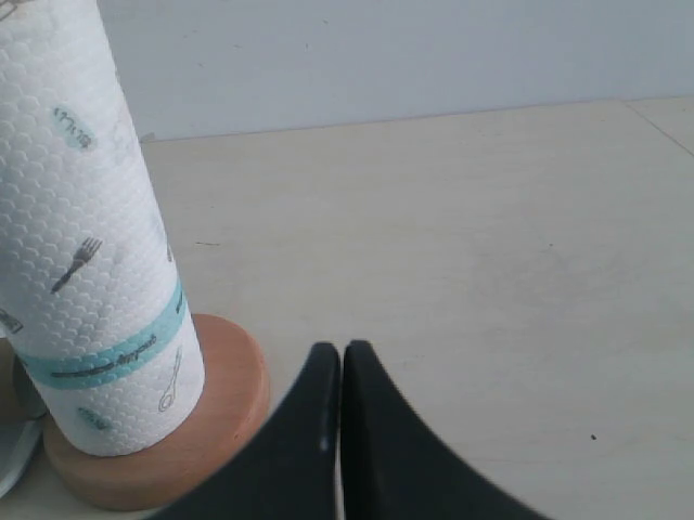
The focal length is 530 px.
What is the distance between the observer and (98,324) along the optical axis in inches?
8.18

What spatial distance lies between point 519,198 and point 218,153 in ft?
1.107

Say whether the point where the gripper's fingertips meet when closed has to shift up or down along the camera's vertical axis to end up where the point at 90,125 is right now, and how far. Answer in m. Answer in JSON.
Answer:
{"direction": "up", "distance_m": 0.069}

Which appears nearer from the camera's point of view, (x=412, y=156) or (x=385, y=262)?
(x=385, y=262)

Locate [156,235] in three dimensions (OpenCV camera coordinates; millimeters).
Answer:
(-76, -1, 216)

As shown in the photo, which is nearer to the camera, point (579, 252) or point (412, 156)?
point (579, 252)

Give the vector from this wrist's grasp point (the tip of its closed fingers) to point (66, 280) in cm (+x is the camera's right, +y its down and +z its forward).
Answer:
(-9.8, -1.7, 7.1)

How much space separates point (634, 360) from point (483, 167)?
25.6 cm

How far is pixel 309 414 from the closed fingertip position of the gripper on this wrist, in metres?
0.035

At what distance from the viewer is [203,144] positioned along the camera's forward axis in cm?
63.9

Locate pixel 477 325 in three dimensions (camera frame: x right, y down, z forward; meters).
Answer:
(0.087, 0.058, 0.354)

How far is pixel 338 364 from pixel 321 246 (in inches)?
13.43

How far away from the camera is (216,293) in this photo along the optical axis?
1.337ft

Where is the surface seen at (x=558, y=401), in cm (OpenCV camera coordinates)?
(11.9, 9.1, 30.1)

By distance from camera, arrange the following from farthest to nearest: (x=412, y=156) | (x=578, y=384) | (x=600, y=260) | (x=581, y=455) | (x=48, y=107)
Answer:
(x=412, y=156)
(x=600, y=260)
(x=578, y=384)
(x=581, y=455)
(x=48, y=107)

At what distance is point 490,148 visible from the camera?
56.0 cm

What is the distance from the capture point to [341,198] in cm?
50.6

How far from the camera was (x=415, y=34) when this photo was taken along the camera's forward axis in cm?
58.5

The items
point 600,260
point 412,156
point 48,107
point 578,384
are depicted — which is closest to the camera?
point 48,107

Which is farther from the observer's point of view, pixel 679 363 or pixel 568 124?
pixel 568 124

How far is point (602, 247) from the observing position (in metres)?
0.409

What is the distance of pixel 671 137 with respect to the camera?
21.44 inches

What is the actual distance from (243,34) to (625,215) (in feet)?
1.377

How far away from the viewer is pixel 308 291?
398mm

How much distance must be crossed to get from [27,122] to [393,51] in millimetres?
492

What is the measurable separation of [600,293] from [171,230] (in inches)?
13.99

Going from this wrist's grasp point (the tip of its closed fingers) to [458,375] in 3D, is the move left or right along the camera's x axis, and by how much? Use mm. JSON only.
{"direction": "right", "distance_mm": 68}
